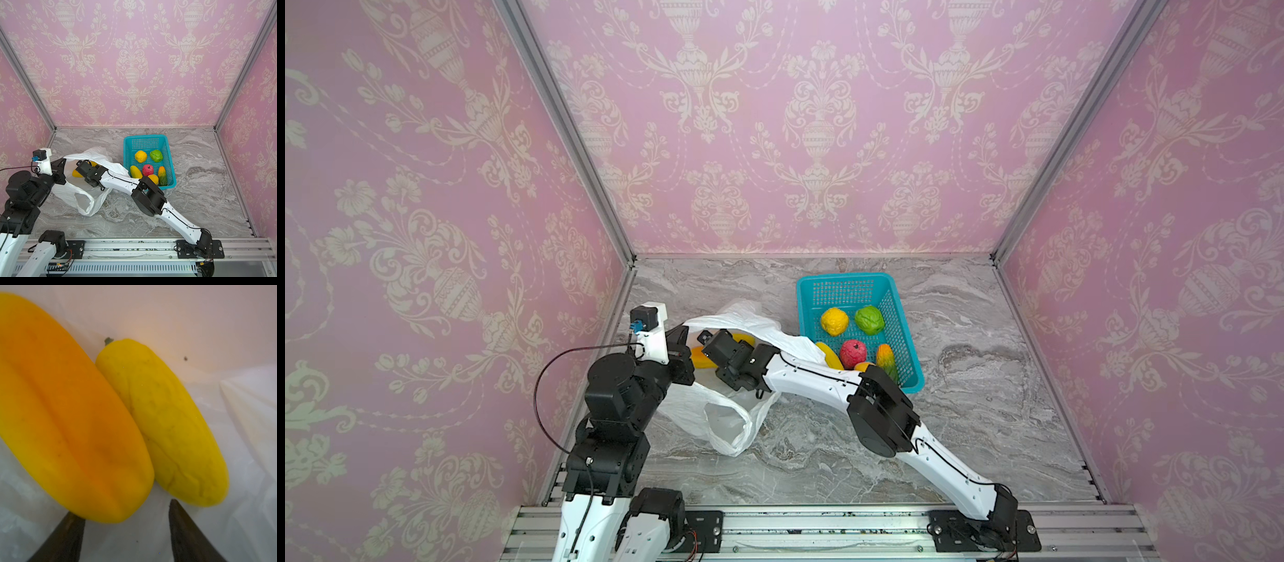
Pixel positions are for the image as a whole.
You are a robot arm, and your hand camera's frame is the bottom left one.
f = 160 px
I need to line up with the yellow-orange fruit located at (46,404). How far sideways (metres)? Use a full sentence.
Seen from the wrist camera, the yellow-orange fruit located at (46,404) is offset from the fingertips by 0.034 m to the left.
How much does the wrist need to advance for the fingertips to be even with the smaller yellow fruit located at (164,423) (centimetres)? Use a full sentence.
The smaller yellow fruit located at (164,423) lies ahead of the gripper tips, along the gripper axis, by 2.3 cm.
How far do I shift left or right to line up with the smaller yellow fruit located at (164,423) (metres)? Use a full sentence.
To line the gripper up with the smaller yellow fruit located at (164,423), it needs to move 0.025 m to the right.
